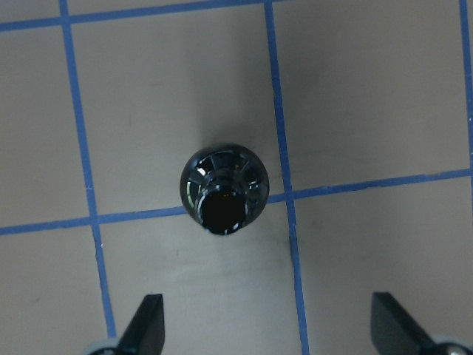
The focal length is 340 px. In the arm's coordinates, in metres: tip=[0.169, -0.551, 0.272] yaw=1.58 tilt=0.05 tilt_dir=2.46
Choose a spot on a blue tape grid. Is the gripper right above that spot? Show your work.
Blue tape grid: pixel (64, 20)
Spot straight below the gripper: (242, 209)
Offset right in the image ~ -0.209 m
Offset up in the image ~ 0.229 m
Image right, in the arm's axes = (cos(yaw), sin(yaw)) = (cos(1.58), sin(1.58)) = (-0.009, 1.000)
Image up, in the arm's axes = (-sin(yaw), cos(yaw)) = (-1.000, -0.009)
Move = offset right * image right + offset up * image up = -0.209 * (-0.009, 1.000) + 0.229 * (-1.000, -0.009) = (-0.227, -0.211) m
Goal = tip + move = (0.169, -0.551) + (-0.227, -0.211) = (-0.058, -0.762) m
Distance to move = sqrt((-0.227)**2 + (-0.211)**2) = 0.310 m
Lined up (within 0.02 m)? 0.310 >= 0.02, so no
